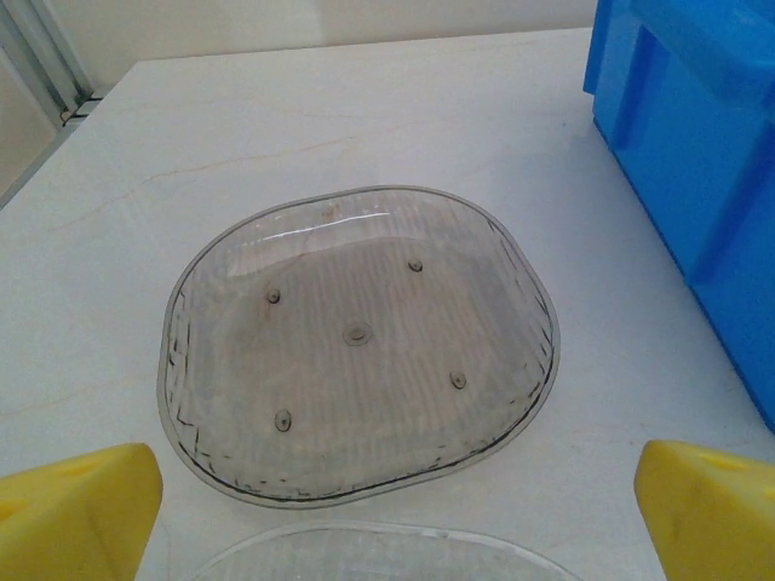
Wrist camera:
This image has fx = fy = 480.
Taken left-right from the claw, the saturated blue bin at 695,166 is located 0.112 m right.
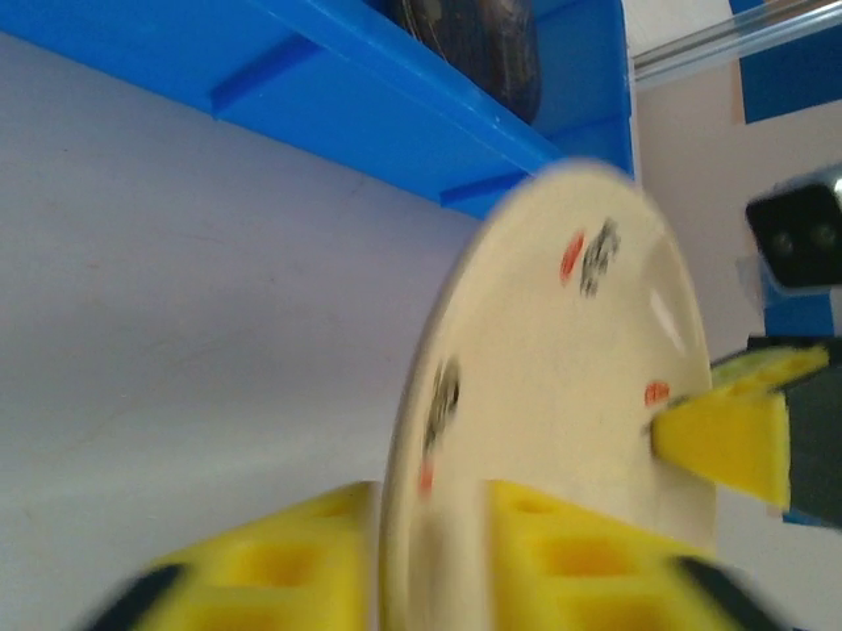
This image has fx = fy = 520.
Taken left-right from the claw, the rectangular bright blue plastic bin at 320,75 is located 0.036 m left.
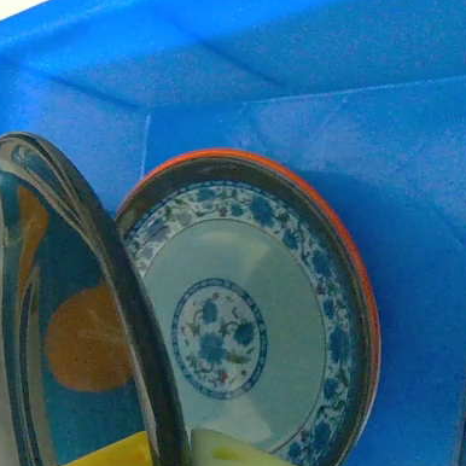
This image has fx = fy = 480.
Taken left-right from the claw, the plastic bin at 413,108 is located 0.085 m right.
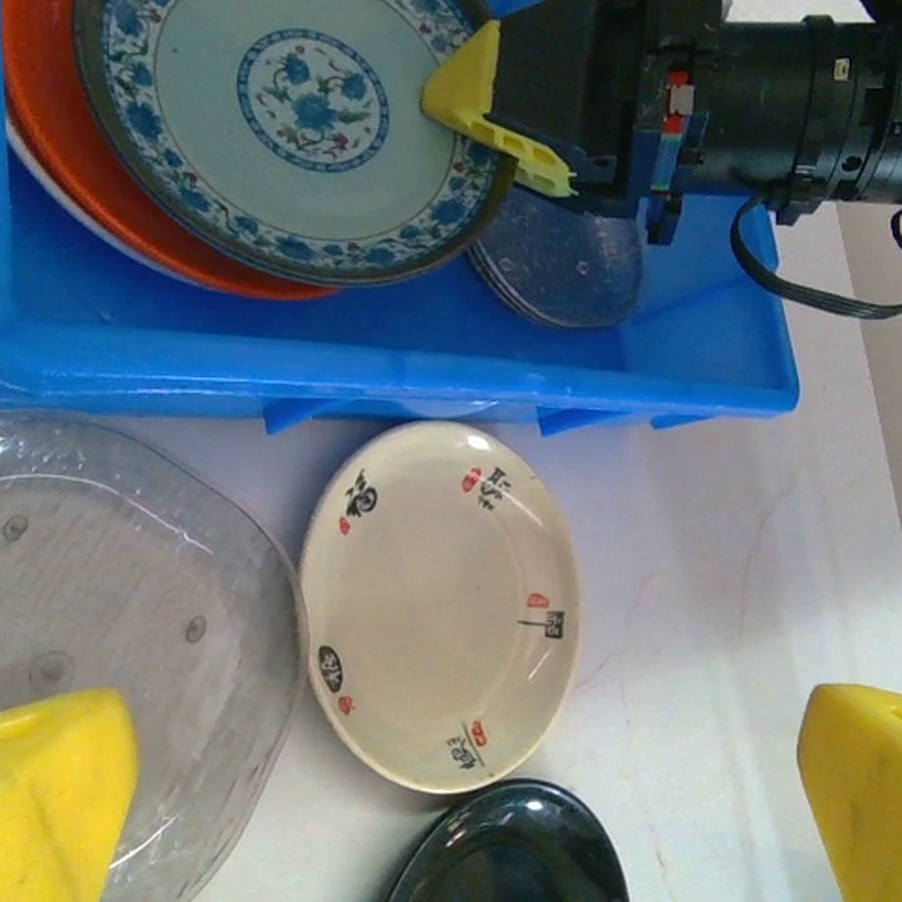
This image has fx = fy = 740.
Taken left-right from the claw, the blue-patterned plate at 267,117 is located 0.069 m left.
